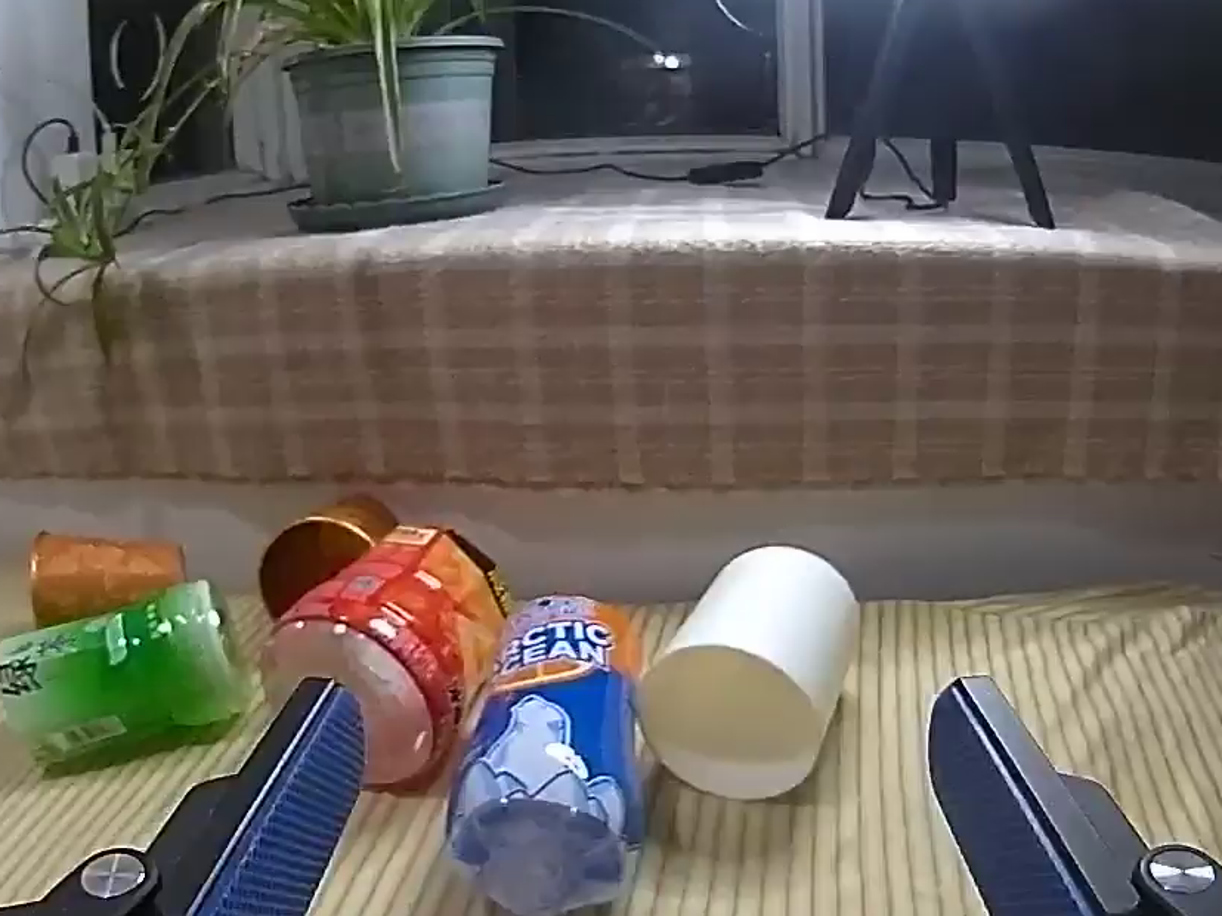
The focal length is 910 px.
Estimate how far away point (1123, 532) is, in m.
0.471
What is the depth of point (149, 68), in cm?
88.8
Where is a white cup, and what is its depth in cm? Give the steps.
Pixel: (742, 689)
Edge pixels: (671, 640), (836, 700)
Apparent size = √((836 − 671)² + (700 − 640)²) = 176 px
Actual size ≈ 6.6 cm
Distance from the camera = focal length × actual size / apparent size = 910 × 6.6 / 176 = 34.1 cm
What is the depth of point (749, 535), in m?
0.488
